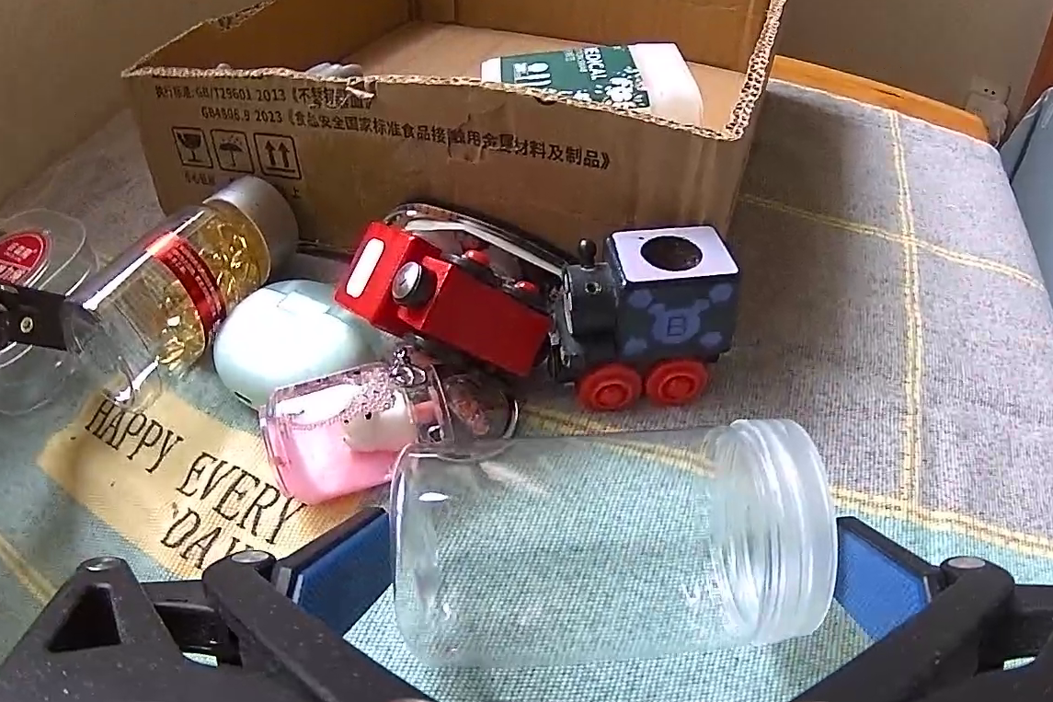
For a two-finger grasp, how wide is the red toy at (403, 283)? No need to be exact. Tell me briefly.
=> Probably around 25 mm.
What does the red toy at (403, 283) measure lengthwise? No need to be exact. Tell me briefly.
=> It comes to about 62 mm.
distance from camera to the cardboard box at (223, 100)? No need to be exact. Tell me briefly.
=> The cardboard box at (223, 100) sits about 211 mm away.
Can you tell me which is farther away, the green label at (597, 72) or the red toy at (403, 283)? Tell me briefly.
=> Probably the green label.
